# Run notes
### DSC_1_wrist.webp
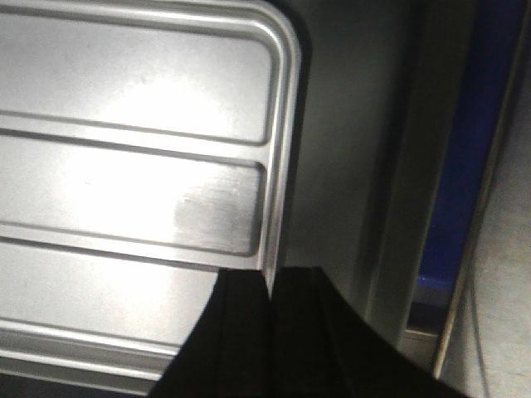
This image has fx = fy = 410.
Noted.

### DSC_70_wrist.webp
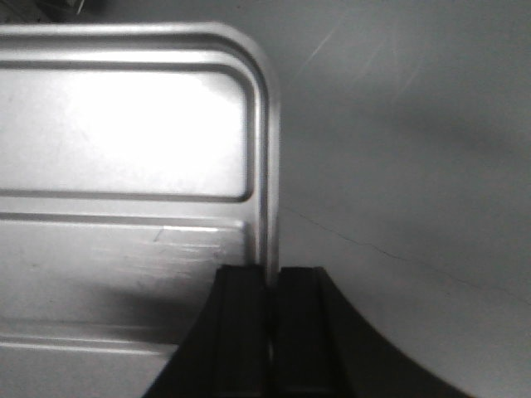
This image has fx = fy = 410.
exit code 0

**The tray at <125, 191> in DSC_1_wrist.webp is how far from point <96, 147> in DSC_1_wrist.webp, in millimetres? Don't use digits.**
twenty millimetres

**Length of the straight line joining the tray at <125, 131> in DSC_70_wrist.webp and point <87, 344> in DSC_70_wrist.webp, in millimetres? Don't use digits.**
seventy millimetres

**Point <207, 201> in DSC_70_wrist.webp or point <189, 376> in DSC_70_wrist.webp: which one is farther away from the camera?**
point <207, 201> in DSC_70_wrist.webp

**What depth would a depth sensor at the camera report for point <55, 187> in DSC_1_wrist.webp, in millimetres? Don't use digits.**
one hundred sixty-three millimetres

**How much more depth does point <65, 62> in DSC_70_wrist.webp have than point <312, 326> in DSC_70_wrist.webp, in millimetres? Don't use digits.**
twenty-nine millimetres

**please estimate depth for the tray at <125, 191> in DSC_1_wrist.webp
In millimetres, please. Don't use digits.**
one hundred sixty millimetres

